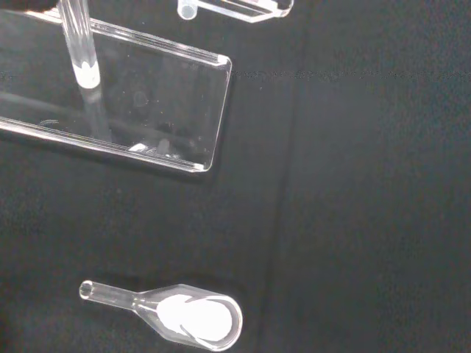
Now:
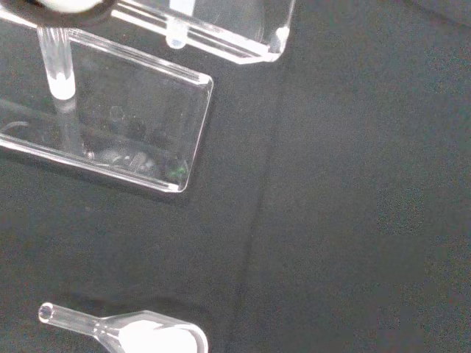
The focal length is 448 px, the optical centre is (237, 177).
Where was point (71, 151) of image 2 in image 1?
[99, 137]
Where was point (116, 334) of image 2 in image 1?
[154, 307]
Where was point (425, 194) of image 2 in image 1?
[452, 161]
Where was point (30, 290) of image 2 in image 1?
[71, 269]
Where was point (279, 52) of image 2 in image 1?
[288, 8]
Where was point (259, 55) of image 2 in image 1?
[269, 11]
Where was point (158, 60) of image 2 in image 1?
[177, 45]
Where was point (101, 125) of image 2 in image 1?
[127, 111]
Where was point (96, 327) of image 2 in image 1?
[134, 301]
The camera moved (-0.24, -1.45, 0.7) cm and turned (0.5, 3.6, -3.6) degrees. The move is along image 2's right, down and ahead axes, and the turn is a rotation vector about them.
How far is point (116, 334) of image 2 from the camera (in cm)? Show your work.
Match in image 1: (154, 307)
Lens distortion: small
Corrected for the turn = (154, 307) rotated by (-0.5, -3.6, 3.6) degrees = (116, 307)
Parallax in y = 307 - 334 = -27 px
Pixels from centre = 307 - 177 = 130 px
Depth = (focal length * move down - pixels from centre * move ahead) / parallax = (448 * (-1.45) - 130 * 0.7) / (-27) = (-649.6 - 91) / (-27) = -740.6 / (-27) = 27.4 cm
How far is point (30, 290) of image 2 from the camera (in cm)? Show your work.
Match in image 1: (71, 269)
Lens distortion: small
Corrected for the turn = (71, 269) rotated by (-0.5, -3.6, 3.6) degrees = (32, 264)
Parallax in y = 264 - 290 = -26 px
Pixels from centre = 264 - 177 = 87 px
Depth = (focal length * move down - pixels from centre * move ahead) / parallax = (448 * (-1.45) - 87 * 0.7) / (-26) = (-649.6 - 60.9) / (-26) = -710.5 / (-26) = 27.3 cm
